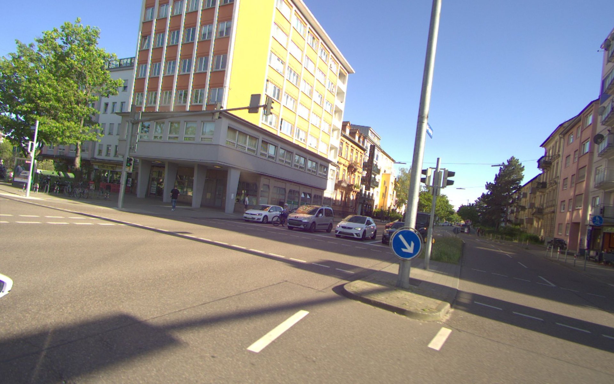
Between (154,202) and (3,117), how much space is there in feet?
52.4

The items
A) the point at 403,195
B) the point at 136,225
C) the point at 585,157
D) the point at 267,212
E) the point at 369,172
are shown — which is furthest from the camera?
the point at 403,195

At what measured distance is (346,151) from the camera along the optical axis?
52611 mm

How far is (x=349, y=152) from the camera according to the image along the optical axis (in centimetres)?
5423

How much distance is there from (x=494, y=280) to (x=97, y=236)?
39.1 feet

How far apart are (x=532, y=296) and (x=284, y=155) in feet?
96.4

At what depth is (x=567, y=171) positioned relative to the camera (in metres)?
40.9

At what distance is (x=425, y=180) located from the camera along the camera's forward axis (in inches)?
404

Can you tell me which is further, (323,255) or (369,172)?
(369,172)

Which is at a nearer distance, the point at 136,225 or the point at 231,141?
the point at 136,225

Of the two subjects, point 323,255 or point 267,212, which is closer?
point 323,255

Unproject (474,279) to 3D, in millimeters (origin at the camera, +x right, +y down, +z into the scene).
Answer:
(5054, 2326, 9625)

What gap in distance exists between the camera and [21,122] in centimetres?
3015

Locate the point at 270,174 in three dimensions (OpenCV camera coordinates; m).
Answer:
(-3.96, -2.65, 32.86)

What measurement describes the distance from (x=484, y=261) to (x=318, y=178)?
95.2 ft

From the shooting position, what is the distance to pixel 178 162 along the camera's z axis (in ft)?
99.0

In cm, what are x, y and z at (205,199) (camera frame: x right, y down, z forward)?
(-1154, -16, 3531)

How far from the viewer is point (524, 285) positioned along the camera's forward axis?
1011 centimetres

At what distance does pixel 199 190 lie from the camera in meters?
30.4

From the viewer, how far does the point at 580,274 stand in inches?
684

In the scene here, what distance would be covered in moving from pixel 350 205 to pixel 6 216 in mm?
48183

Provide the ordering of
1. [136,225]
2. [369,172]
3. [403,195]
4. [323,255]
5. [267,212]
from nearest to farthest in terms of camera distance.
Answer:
[323,255], [136,225], [267,212], [369,172], [403,195]

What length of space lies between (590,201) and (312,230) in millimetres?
30353
